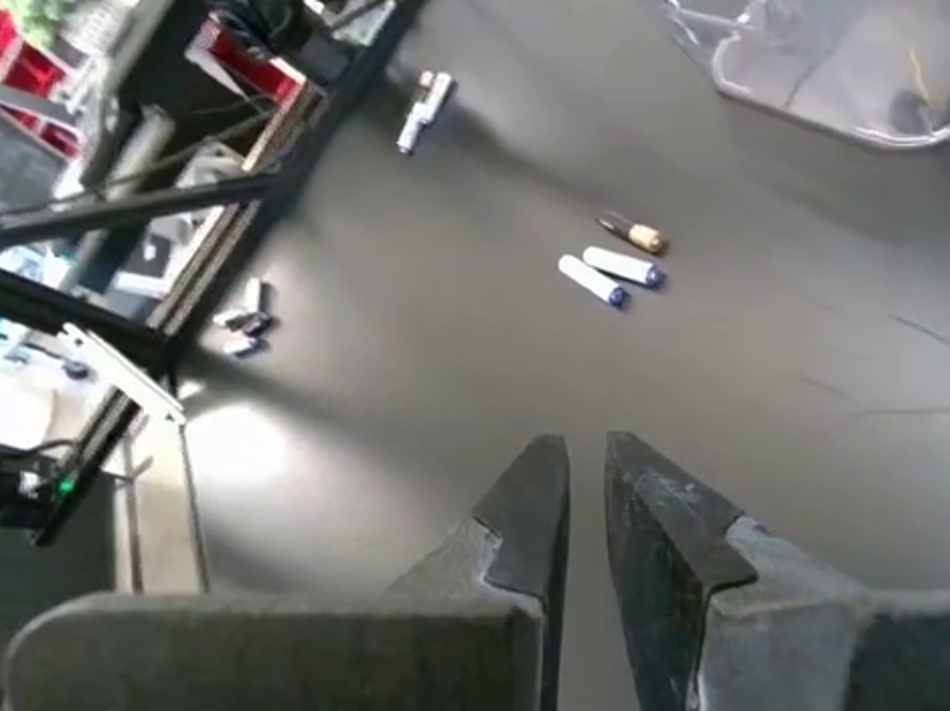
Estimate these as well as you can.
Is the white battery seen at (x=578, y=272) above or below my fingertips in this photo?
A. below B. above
B
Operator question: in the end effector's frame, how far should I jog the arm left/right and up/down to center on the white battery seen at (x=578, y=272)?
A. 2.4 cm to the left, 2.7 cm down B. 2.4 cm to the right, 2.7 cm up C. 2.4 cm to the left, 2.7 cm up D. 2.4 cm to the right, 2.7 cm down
D
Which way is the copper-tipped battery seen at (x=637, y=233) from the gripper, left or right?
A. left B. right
B
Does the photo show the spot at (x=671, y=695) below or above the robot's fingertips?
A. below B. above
A
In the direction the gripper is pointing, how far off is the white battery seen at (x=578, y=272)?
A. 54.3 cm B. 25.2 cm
B
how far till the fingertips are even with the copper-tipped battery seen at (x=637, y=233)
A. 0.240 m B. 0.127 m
A
